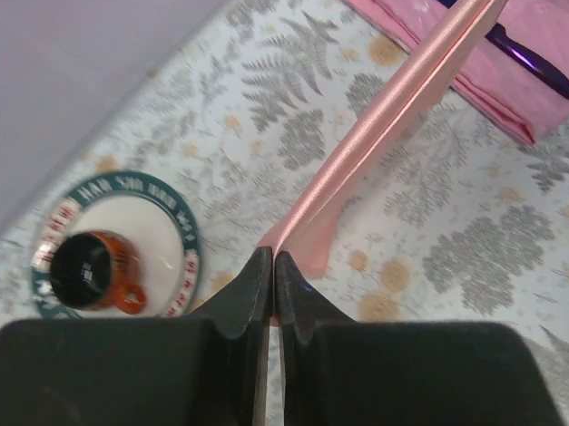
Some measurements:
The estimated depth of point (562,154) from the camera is 36.2 centimetres.
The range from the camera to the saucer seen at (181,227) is 38.4 centimetres.
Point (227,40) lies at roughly 42.8 centimetres from the camera.
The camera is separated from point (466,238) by 35.9 centimetres.
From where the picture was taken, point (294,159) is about 39.4 centimetres away.
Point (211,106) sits 41.6 centimetres from the camera.
